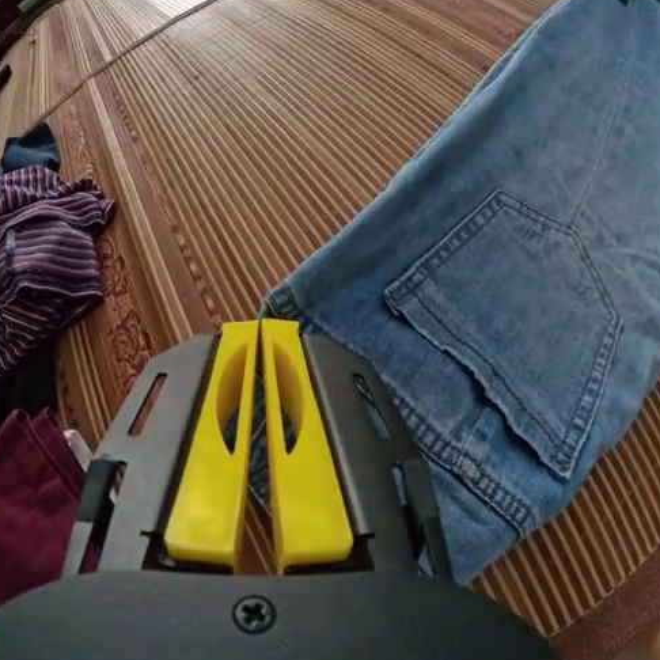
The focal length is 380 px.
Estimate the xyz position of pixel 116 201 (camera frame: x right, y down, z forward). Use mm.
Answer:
(-369, -230, 580)

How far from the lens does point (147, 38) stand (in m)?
0.793

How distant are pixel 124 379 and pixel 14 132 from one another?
103.8cm

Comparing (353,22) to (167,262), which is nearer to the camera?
(167,262)

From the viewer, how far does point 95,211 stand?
0.553m

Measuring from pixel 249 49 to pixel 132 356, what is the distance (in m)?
0.678

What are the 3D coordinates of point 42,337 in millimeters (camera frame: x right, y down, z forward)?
(-443, 13, 485)

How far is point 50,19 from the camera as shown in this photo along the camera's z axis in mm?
1200

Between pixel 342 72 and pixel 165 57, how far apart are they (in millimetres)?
477

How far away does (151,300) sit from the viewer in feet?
1.635

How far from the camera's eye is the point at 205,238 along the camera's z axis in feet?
1.714

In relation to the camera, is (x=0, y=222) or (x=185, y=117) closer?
(x=0, y=222)

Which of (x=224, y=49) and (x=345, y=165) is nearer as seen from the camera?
(x=345, y=165)

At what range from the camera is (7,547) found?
260 mm

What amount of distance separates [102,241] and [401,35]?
27.05 inches

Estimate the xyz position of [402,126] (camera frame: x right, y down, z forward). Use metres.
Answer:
(0.122, -0.307, 0.544)

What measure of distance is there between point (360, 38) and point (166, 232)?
54.4 cm

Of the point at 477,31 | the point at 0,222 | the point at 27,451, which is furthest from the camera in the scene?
the point at 477,31

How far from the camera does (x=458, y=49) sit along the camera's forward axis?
0.592 metres

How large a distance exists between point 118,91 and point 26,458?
0.845m

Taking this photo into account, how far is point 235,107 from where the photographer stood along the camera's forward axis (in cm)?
61.4

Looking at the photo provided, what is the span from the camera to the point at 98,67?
2.618 ft

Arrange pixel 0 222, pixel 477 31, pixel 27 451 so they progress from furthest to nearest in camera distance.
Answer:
pixel 477 31 > pixel 0 222 > pixel 27 451
